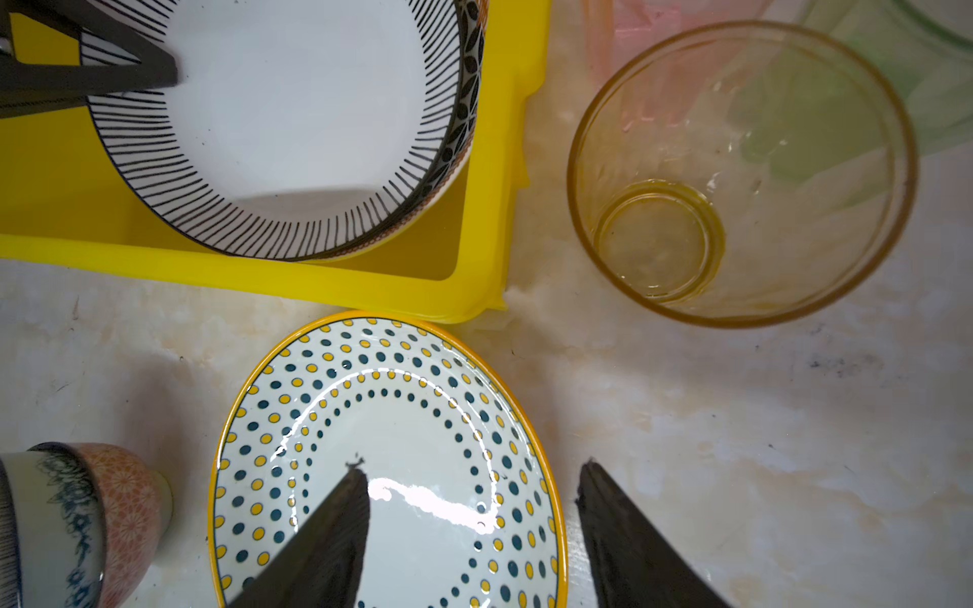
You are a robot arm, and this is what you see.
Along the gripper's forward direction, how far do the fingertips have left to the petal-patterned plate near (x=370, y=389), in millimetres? 105 millimetres
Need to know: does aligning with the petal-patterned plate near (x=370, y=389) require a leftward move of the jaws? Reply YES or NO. YES
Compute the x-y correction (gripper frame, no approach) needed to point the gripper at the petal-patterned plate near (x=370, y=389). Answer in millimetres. left 62 millimetres, down 62 millimetres
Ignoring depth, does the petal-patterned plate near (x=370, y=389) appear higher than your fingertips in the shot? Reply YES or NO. YES
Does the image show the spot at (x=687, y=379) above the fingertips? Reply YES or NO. YES
